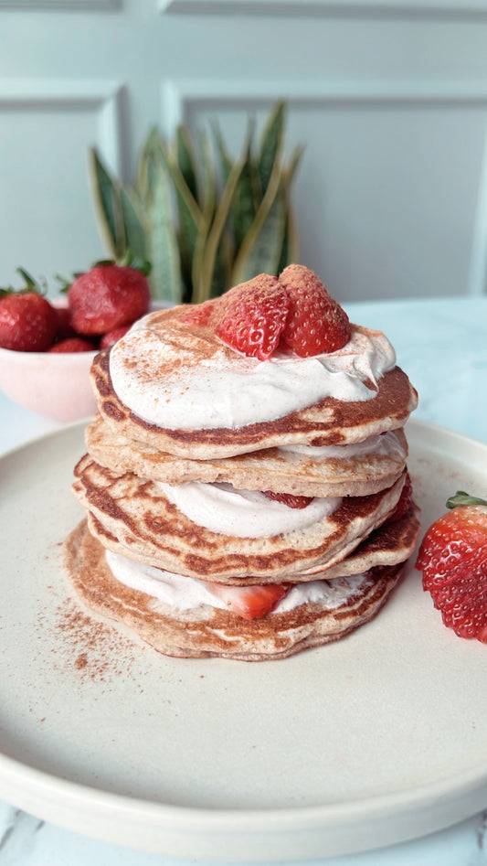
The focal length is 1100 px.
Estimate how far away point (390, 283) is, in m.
1.071
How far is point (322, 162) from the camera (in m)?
0.968
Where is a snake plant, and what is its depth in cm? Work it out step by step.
Position in the image: (202, 208)
Opposite edges: (100, 229), (290, 192)
Span in the image = sqrt((290 - 100)^2 + (229 - 192)^2) = 194 px
Real span: about 14.7 cm
Distance from the camera = focal length * real span / span in the image = 1100 * 14.7 / 194 = 83.4 cm
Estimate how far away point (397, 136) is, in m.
0.991
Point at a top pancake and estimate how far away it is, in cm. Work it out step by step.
Position in the image: (264, 433)
Opposite edges: (108, 424), (409, 413)
Span in the image = sqrt((409 - 108)^2 + (424 - 413)^2) = 301 px
Real span: about 9.2 cm
Distance from the camera = focal length * real span / span in the image = 1100 * 9.2 / 301 = 33.6 cm
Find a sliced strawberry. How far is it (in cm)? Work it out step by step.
Position in the image: (312, 315)
Opposite edges: (292, 264), (327, 351)
Span in the image = sqrt((327 - 292)^2 + (351 - 264)^2) = 94 px
Real span: about 3.0 cm
Distance from the camera = focal length * real span / span in the image = 1100 * 3.0 / 94 = 35.1 cm
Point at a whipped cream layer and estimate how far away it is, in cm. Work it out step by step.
Position in the image: (233, 379)
Opposite edges: (112, 377), (389, 368)
Span in the image = sqrt((389 - 112)^2 + (377 - 368)^2) = 277 px
Real span: about 8.6 cm
Distance from the camera = focal length * real span / span in the image = 1100 * 8.6 / 277 = 34.2 cm
